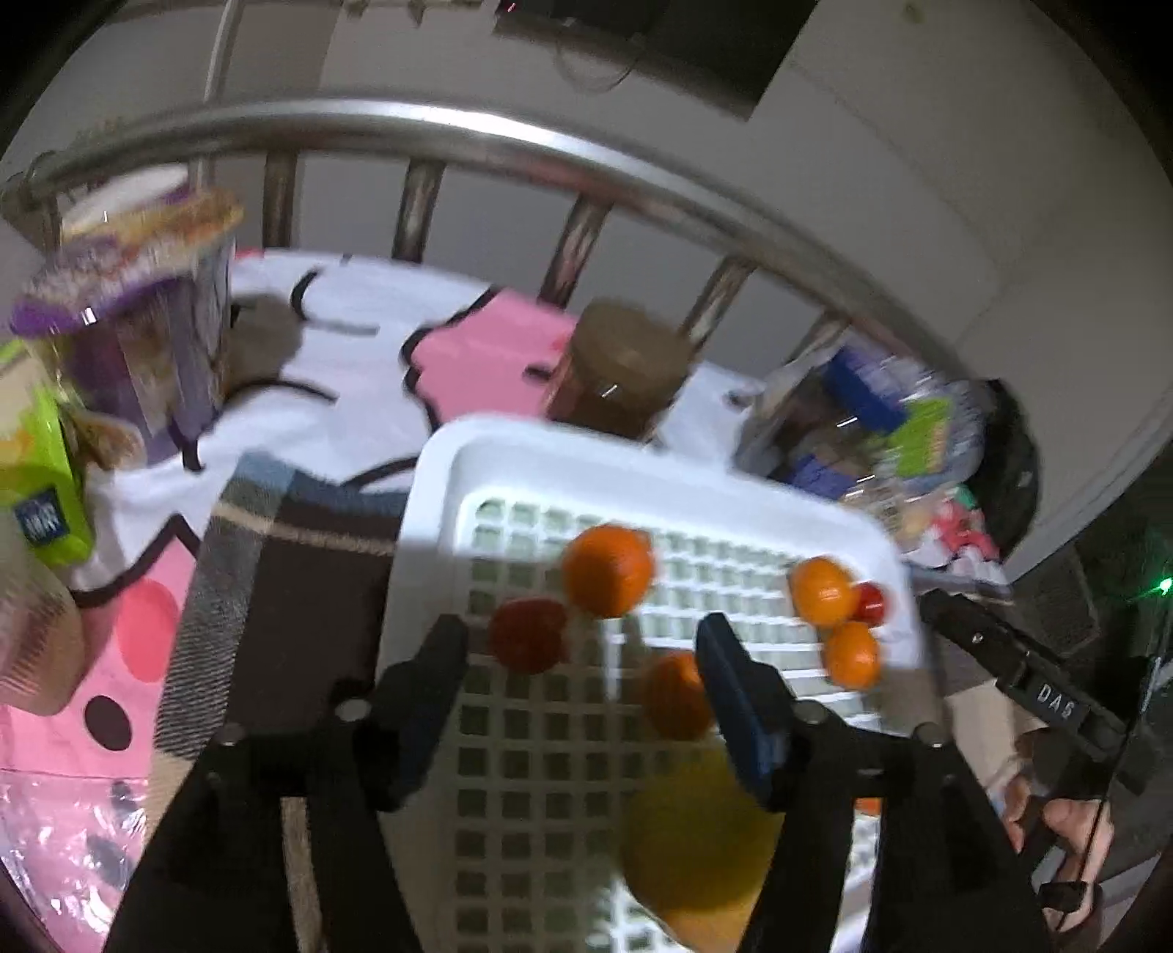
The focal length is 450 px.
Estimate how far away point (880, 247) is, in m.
0.333
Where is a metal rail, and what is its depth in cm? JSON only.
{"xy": [514, 155], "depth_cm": 26.2}
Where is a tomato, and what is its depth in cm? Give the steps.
Pixel: (528, 635)
Endpoints: (487, 636), (565, 636)
Apparent span = 565 - 487 = 78 px
Physical span: about 2.7 cm
Depth = focal length * physical span / apparent span = 450 * 2.7 / 78 = 15.6 cm
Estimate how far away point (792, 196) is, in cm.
30.5
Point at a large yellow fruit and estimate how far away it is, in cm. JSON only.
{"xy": [697, 836], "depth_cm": 9.2}
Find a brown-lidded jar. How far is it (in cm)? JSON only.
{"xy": [624, 374], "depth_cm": 22.3}
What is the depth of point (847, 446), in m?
0.231
